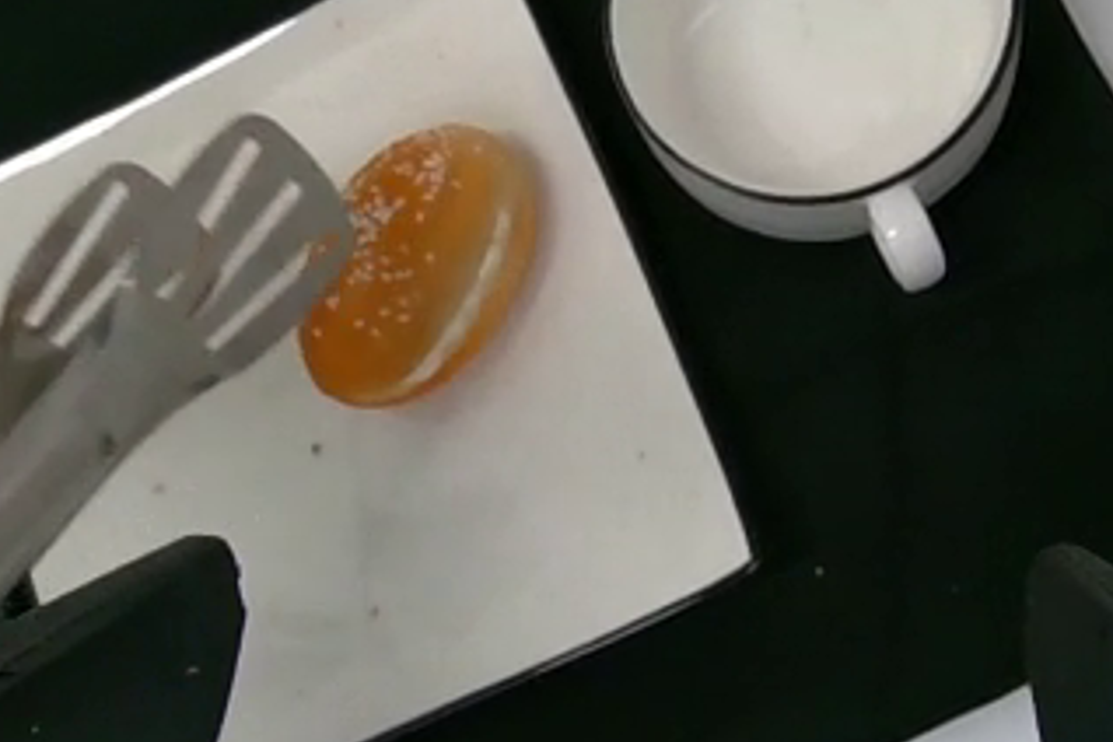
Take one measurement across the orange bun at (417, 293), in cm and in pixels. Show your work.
Actual size ≈ 8.0 cm
Edges: (382, 404), (470, 127)
Size in pixels = √((470 - 382)² + (404 - 127)²) = 291 px
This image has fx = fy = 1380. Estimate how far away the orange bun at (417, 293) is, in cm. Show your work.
Depth = focal length · actual size / size in pixels = 1380 · 8.0 / 291 = 37.9 cm
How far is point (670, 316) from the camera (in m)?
0.387
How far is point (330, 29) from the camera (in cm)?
41.8
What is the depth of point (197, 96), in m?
0.428
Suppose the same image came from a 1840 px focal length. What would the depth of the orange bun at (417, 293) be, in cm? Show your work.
Depth = focal length · actual size / size in pixels = 1840 · 8.0 / 291 = 50.6 cm
